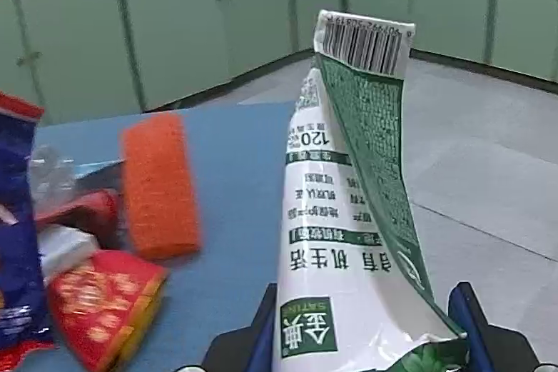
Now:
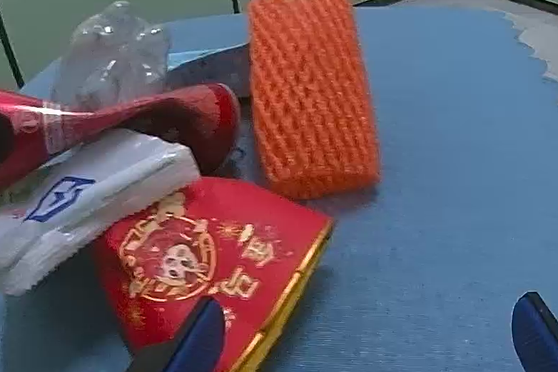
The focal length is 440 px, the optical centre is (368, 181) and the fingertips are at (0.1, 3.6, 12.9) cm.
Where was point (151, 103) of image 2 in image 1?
[68, 209]
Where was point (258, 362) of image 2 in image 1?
[132, 343]
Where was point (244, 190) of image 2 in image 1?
[121, 257]
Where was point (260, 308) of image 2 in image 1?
[131, 315]
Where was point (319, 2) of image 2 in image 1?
[163, 135]
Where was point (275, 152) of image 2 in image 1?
[139, 233]
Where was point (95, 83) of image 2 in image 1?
[36, 196]
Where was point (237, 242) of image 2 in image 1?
[119, 283]
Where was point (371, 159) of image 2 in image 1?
[195, 235]
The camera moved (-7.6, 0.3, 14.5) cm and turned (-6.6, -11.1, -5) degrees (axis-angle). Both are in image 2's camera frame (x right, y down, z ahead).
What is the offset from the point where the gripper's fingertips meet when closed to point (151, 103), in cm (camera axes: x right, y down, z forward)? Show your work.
Same point in image 1: (68, 209)
Lens distortion: too large to triangulate
Estimated depth ≈ 17.8 cm
Right of the camera ≈ -9.8 cm
Down from the camera ≈ -3.5 cm
From the fingertips = (right, down, depth) − fingertips = (-9.8, -3.5, 17.8) − (0.1, 3.6, 12.9) = (-9.9, -7.1, 4.9) cm
Between the fingers? no
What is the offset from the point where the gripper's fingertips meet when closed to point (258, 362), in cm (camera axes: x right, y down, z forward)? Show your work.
Same point in image 1: (132, 343)
Lens distortion: too large to triangulate
Estimated depth ≈ 14.2 cm
Right of the camera ≈ -3.9 cm
Down from the camera ≈ 6.4 cm
From the fingertips = (right, down, depth) − fingertips = (-3.9, 6.4, 14.2) − (0.1, 3.6, 12.9) = (-4.0, 2.8, 1.3) cm
Between the fingers? no
